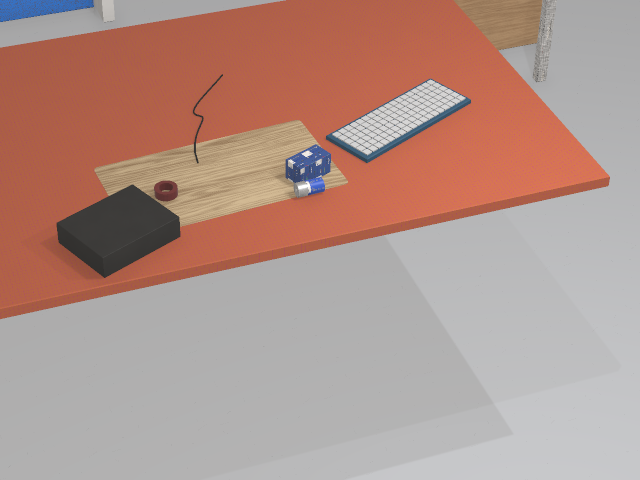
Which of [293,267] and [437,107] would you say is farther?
[293,267]

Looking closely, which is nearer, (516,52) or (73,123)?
(73,123)

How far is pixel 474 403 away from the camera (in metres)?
4.004

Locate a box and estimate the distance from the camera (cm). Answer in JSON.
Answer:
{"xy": [118, 230], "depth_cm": 297.7}

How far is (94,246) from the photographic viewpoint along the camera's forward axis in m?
2.935

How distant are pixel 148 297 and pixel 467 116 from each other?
1324 millimetres

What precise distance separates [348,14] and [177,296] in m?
1.053

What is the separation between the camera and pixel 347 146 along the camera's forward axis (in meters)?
3.298

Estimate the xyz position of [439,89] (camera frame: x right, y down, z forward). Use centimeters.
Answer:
(28.6, -36.0, 348.9)

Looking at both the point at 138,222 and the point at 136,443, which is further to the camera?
the point at 136,443

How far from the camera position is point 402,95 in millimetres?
3462

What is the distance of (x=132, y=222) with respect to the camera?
2.999 m

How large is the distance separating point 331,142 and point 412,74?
1.186 ft

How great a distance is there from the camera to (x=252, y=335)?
4.204 meters

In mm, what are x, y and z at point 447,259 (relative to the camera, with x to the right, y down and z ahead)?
(393, 60, 4492)

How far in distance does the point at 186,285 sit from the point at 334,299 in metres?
0.447

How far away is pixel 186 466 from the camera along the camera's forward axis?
3.802 metres

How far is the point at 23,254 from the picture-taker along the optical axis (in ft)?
9.830
